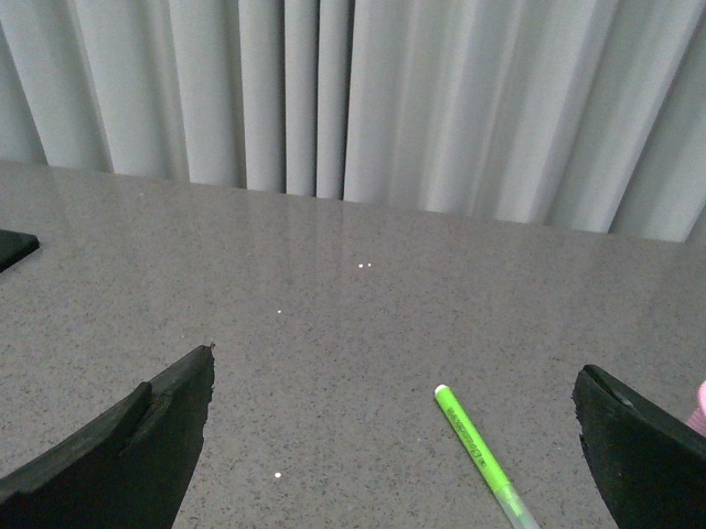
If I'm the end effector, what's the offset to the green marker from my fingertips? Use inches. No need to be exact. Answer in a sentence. The move that takes the tool tip to the green marker, in its own frame, is 4 in to the right, 9 in down and 5 in forward.
